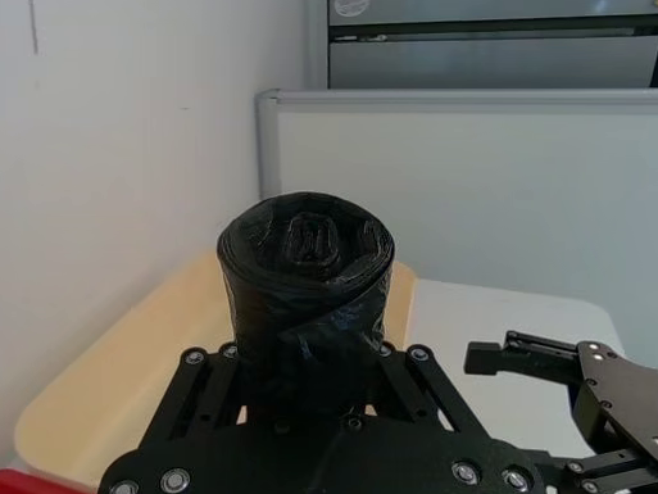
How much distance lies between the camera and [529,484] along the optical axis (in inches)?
4.00

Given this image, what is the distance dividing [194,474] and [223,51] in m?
0.655

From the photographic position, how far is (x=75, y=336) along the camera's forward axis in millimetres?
454

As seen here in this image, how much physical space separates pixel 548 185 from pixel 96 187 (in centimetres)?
56.9

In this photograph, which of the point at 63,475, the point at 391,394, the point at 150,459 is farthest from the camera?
the point at 63,475

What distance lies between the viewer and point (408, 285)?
522 mm

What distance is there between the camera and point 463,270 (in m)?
0.780

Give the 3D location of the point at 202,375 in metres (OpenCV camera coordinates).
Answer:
(-0.036, 0.037, 0.141)

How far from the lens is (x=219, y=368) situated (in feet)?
0.462

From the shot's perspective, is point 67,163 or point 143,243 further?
point 143,243

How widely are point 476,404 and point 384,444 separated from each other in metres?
0.389

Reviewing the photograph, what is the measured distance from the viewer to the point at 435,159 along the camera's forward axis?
28.80 inches

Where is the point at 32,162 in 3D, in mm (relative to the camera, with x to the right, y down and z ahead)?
(-237, -68, 392)

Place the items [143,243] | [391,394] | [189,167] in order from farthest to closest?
[189,167], [143,243], [391,394]

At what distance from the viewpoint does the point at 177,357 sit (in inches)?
19.83

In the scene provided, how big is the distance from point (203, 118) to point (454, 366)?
0.419 metres

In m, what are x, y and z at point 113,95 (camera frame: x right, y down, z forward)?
(-0.206, -0.145, 0.475)

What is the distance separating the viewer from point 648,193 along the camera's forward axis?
26.68 inches

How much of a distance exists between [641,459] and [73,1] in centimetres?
49.4

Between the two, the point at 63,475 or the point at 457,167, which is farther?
the point at 457,167

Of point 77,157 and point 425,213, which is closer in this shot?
point 77,157

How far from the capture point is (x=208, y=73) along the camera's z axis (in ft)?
2.093

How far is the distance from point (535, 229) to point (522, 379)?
0.298 metres
